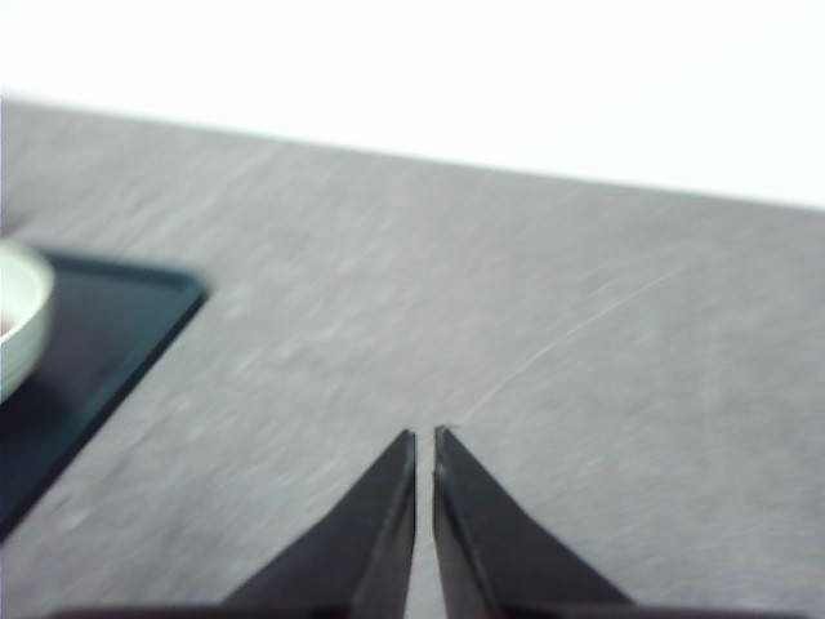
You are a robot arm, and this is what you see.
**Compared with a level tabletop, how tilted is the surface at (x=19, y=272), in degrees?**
63 deg.

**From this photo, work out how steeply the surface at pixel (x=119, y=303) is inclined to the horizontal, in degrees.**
1 deg.

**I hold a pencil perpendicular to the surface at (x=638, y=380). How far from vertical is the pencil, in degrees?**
0 deg.

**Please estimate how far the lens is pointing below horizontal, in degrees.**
34 deg.

